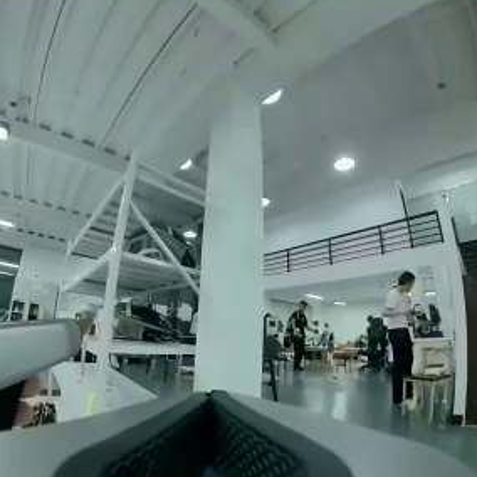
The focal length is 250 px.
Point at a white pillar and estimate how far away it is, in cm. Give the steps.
Pixel: (230, 251)
Edges: (202, 241), (263, 244)
Apparent size = √((263 - 202)² + (244 - 241)²) = 61 px
True size ≈ 31.8 cm
Depth = focal length · true size / apparent size = 250 · 31.8 / 61 = 130.3 cm
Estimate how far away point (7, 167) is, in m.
2.690
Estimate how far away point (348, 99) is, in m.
4.200
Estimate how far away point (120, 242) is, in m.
1.100
